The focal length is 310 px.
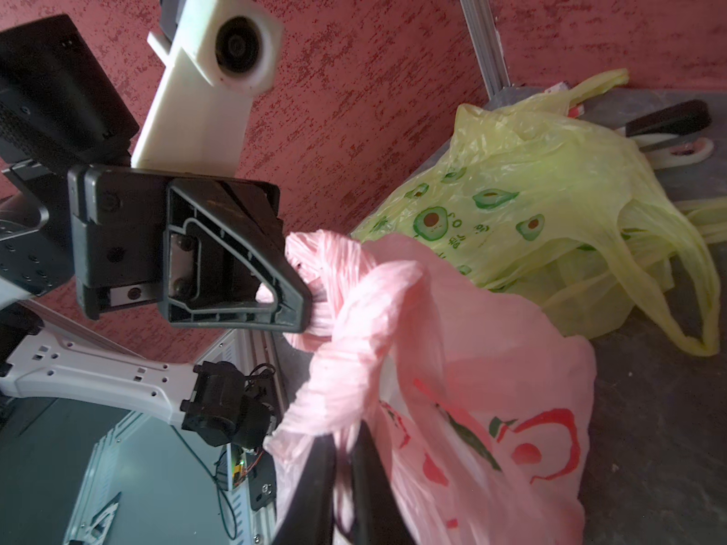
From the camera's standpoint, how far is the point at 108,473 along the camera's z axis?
660mm

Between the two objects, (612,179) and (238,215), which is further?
(612,179)

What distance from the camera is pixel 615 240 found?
32.9cm

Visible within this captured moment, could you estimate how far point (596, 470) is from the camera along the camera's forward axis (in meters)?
0.281

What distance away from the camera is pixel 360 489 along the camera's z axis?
0.071 m

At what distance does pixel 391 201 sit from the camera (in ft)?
1.863

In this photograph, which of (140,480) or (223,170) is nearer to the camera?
(223,170)

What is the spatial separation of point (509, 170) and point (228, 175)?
17.07 inches

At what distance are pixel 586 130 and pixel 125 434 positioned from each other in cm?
107.6

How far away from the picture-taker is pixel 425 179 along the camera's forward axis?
0.529 meters

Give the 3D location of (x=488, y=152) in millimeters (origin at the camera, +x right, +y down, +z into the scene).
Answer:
(186, -169, 478)

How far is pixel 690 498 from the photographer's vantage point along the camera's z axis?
249mm

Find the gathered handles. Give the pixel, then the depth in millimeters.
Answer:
[331, 292], 110 millimeters

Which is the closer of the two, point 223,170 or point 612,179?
point 223,170

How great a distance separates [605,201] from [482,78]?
0.498m

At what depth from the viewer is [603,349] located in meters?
0.330

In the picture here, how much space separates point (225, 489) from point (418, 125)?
0.747 metres

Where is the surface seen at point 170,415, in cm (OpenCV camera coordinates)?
(-24.6, 16.9, 37.0)
